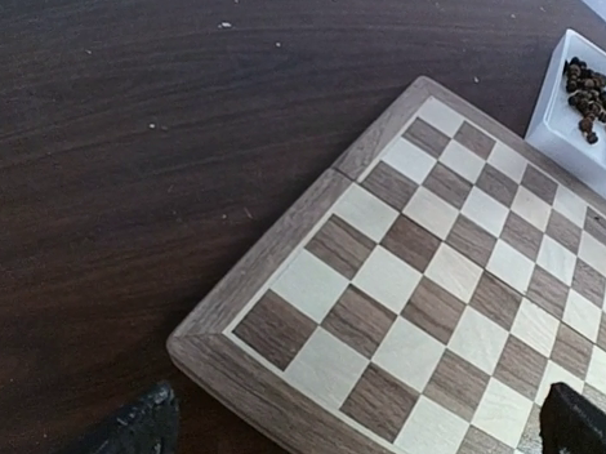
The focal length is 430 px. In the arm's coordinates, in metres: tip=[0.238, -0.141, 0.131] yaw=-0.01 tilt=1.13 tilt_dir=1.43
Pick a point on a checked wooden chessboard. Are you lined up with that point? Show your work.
Checked wooden chessboard: at (393, 333)
Spot straight below the gripper: (301, 448)
Error right in the image ≈ 0.043 m
Error up in the image ≈ 0.060 m
Image right, in the arm's axes = (cos(yaw), sin(yaw)) = (cos(-0.01), sin(-0.01)) = (1.000, -0.010)
Image up, in the arm's axes = (-sin(yaw), cos(yaw)) = (0.010, 1.000)
Move = error right · image right + error up · image up = 0.043 · (1.000, -0.010) + 0.060 · (0.010, 1.000) = (0.044, 0.060) m
New position = tip + move = (0.238, -0.141) + (0.044, 0.060) = (0.282, -0.081) m
Distance to move = √(0.044² + 0.060²) = 0.074 m
Lined up (within 0.02 m)? 0.074 ≥ 0.02, so no
